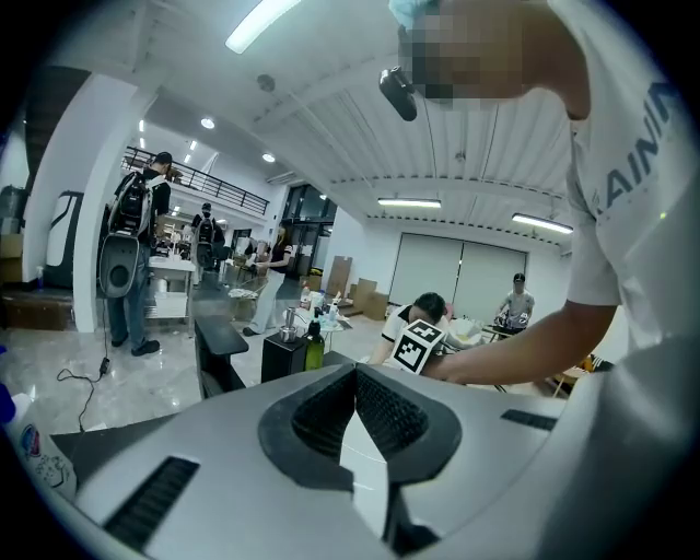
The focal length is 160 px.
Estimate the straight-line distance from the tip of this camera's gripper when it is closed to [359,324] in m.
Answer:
3.63

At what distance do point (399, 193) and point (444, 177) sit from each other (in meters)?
1.03

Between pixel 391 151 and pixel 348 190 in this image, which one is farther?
pixel 348 190

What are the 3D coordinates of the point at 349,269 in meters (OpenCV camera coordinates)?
(-0.075, -0.391, 4.844)

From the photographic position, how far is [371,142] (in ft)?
6.10

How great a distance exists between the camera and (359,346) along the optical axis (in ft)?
8.27

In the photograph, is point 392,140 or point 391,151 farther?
point 391,151

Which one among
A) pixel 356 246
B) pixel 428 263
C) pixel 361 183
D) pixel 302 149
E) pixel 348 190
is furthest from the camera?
pixel 356 246

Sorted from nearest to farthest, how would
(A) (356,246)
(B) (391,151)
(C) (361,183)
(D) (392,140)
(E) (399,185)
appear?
(D) (392,140), (B) (391,151), (E) (399,185), (C) (361,183), (A) (356,246)

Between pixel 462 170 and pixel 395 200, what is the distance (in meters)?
1.20

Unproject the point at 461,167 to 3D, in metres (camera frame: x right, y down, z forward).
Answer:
(1.532, -1.622, 1.804)

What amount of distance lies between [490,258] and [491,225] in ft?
2.77

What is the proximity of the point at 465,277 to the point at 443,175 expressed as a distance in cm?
264.9

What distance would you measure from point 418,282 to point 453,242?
4.681ft

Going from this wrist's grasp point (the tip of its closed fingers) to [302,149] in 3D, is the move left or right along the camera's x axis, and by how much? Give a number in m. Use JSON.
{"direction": "left", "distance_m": 0.811}

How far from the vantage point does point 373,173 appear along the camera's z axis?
260.2 centimetres

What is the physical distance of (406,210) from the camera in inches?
149.11

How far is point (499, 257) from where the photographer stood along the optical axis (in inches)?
131.15

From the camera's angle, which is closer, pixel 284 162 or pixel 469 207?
pixel 284 162

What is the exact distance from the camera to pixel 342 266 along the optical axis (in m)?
4.91

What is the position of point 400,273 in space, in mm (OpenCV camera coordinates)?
(1362, -249, 4510)

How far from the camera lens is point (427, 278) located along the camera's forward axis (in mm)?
4177

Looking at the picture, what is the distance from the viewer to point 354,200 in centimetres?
387.8

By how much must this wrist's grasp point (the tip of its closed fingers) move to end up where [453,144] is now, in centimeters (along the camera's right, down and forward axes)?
(121.9, -172.9, 136.2)

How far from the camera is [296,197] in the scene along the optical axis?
572.5cm

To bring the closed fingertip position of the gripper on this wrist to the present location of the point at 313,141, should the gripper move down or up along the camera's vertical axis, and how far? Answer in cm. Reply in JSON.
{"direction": "up", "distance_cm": 218.7}

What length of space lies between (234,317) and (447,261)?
472.1cm
